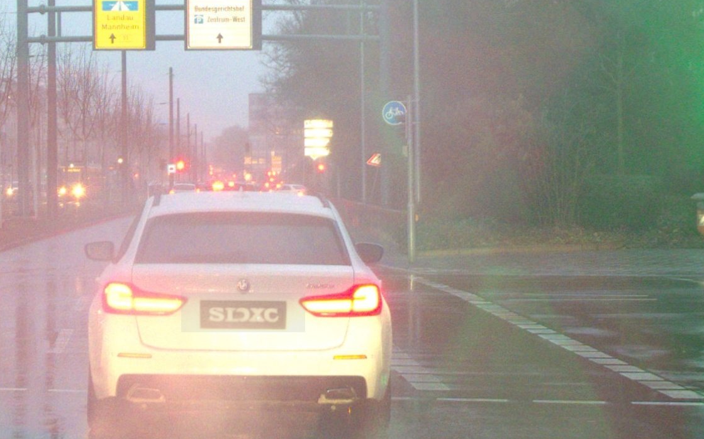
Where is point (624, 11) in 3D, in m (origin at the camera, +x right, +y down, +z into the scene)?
(6.66, -5.07, 53.09)

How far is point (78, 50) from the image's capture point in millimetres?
65046

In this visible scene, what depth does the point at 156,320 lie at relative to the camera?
1204 centimetres

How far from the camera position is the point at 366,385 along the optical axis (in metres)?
12.1

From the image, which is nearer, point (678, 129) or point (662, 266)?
point (662, 266)

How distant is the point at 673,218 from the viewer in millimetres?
50508

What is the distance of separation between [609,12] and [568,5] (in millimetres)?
4447

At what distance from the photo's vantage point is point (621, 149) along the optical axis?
58439 millimetres

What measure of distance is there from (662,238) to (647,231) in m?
0.37

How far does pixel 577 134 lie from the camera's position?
170 feet

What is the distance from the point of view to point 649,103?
60724 mm

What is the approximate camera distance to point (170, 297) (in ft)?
39.5

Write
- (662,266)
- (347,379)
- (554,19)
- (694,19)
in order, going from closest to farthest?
(347,379) → (662,266) → (554,19) → (694,19)

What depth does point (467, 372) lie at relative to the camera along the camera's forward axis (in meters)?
12.1

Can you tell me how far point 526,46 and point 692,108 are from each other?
649 cm

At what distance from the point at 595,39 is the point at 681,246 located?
8.86 meters

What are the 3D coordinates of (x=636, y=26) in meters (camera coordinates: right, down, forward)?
(7.71, -5.22, 58.79)

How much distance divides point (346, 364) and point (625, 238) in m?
36.2

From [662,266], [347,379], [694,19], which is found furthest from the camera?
[694,19]

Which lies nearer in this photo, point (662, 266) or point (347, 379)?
point (347, 379)

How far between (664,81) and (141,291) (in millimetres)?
49348

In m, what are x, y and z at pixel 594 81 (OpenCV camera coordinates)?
(6.81, -3.86, 60.93)

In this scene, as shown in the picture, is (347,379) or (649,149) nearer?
(347,379)
